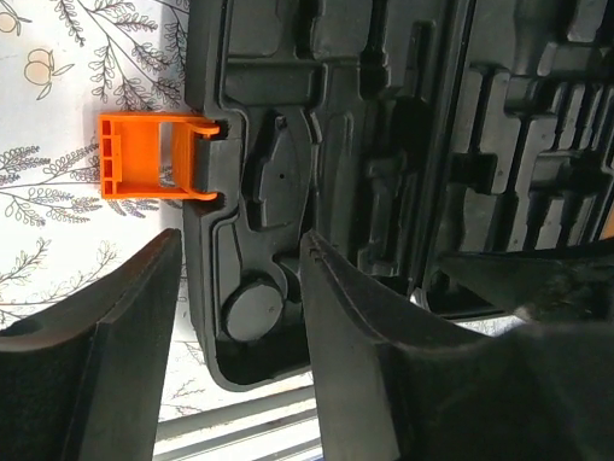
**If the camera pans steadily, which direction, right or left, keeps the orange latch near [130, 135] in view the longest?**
Left

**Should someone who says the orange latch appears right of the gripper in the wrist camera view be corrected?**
Yes

